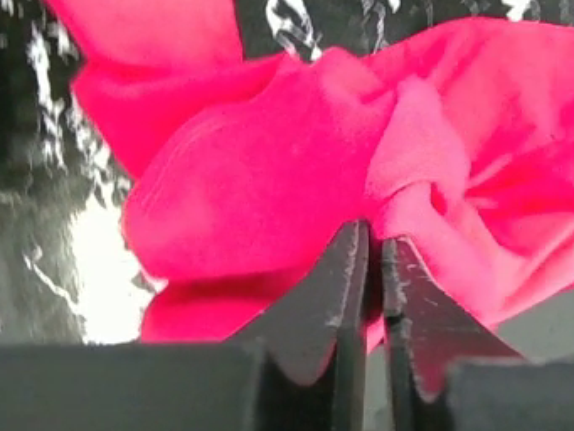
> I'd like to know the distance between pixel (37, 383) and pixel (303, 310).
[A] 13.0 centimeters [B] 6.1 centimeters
B
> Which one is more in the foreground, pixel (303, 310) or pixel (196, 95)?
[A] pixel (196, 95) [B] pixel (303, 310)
B
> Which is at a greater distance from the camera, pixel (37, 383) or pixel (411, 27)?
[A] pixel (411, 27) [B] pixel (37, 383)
A
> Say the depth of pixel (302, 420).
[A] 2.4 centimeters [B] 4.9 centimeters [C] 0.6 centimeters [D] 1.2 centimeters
B
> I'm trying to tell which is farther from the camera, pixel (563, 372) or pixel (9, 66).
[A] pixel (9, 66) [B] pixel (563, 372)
A
